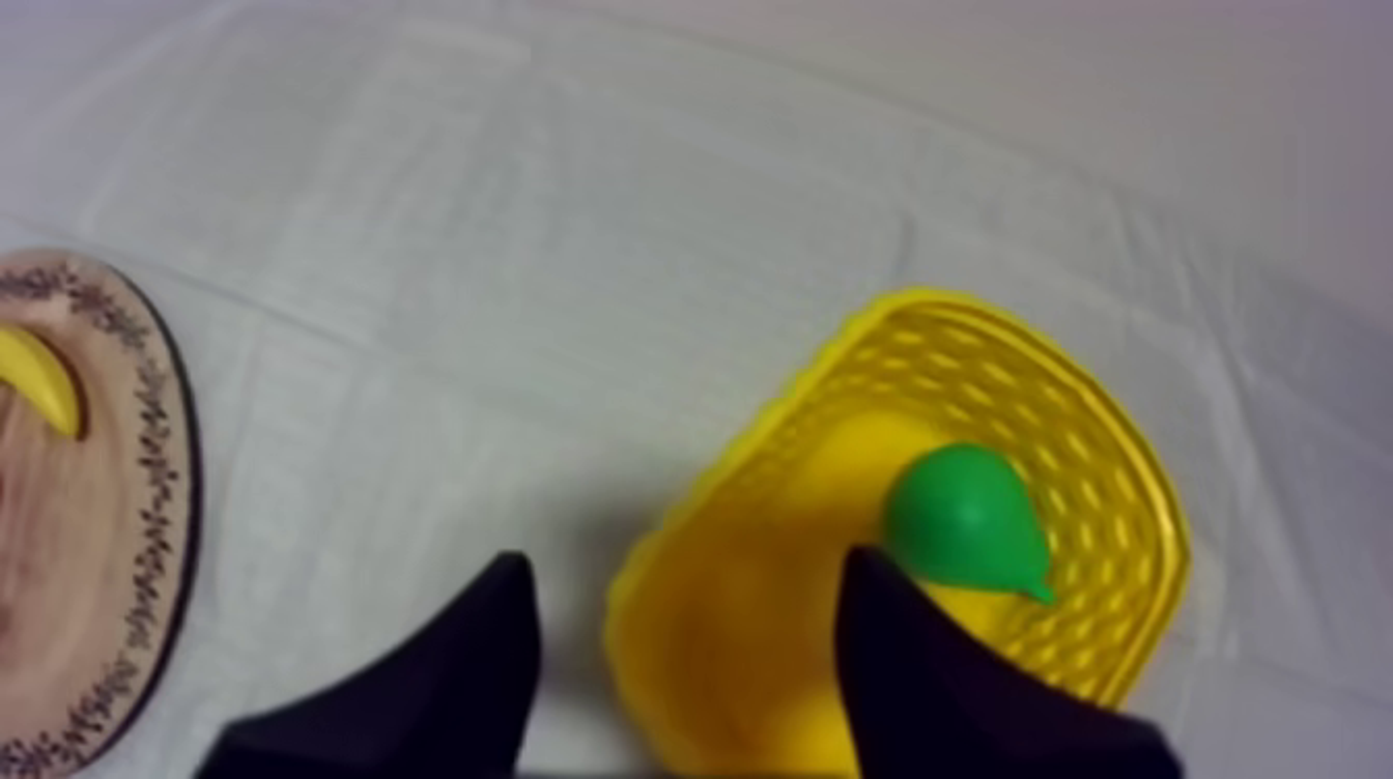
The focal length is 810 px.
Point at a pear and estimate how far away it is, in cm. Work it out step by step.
Location: (967, 518)
Endpoints: (962, 587), (988, 448)
Size in the image = sqrt((988 - 962)^2 + (587 - 448)^2) = 141 px
True size ≈ 6.3 cm
Distance = focal length * true size / size in the image = 810 * 6.3 / 141 = 36.2 cm
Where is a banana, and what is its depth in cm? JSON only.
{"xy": [40, 378], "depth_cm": 30.3}
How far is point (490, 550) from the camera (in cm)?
34.3
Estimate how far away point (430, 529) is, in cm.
34.2
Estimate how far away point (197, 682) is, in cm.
30.3
